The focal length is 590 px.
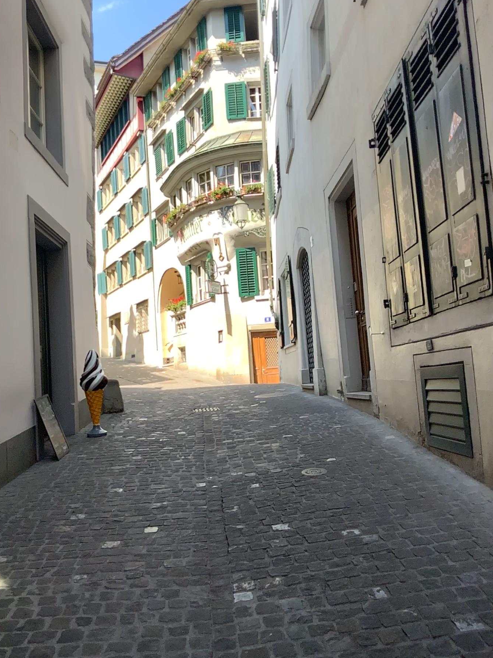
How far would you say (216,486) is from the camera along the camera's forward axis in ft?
13.8

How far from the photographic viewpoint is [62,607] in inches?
99.5

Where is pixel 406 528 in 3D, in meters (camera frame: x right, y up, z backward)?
(0.86, -1.07, -3.14)

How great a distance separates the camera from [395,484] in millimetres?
3879

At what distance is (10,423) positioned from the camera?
15.7 ft

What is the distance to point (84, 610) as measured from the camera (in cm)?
250

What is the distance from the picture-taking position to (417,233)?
14.9 ft

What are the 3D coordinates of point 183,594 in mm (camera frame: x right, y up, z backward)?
(-281, -1190, -2619)

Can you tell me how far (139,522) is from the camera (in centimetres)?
354

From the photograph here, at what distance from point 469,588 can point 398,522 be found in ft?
2.59

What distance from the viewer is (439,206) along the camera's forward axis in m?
4.08

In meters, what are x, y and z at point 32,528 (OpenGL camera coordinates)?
(-1.30, -1.21, -3.53)

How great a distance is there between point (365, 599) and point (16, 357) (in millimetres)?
3606

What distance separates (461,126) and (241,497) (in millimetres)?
2737

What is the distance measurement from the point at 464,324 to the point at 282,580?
79.6 inches

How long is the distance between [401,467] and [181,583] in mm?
2071

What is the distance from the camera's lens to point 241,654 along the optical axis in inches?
84.2

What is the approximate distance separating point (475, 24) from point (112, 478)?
3.86 m
